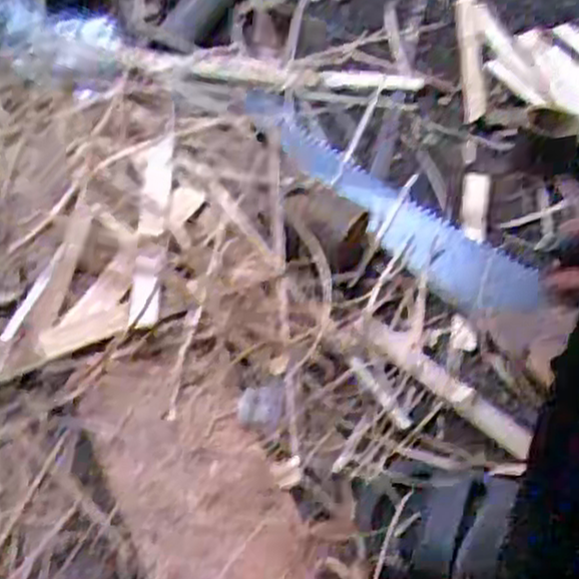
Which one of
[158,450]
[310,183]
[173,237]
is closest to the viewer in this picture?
[158,450]

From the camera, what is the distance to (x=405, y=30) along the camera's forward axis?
3.070 ft

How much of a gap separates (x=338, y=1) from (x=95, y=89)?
14.16 inches

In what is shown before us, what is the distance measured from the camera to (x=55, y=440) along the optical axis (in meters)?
0.639

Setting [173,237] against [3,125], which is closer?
[173,237]

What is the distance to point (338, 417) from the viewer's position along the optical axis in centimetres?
69.3

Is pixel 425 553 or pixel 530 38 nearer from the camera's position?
pixel 425 553

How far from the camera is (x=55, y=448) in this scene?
2.090 ft

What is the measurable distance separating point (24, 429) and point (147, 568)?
0.170m

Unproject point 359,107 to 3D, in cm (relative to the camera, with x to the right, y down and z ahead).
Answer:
(8.0, -20.6, 93.6)

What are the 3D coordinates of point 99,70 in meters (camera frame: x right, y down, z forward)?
(-0.202, -0.232, 0.890)

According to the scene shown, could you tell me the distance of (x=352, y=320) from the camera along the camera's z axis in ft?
2.444

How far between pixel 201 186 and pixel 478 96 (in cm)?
38.2

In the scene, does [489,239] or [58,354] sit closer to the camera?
[58,354]

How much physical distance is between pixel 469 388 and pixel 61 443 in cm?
36.0

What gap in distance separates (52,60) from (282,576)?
60.0 centimetres

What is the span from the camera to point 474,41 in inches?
42.26

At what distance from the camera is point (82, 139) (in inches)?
30.50

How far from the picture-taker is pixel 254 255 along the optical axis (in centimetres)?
72.0

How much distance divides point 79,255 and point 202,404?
6.40 inches

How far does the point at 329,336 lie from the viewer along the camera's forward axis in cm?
72.9

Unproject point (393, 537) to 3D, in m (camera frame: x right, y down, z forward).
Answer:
(0.083, 0.198, 0.628)

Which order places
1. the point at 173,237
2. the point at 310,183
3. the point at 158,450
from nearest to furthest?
the point at 158,450, the point at 173,237, the point at 310,183
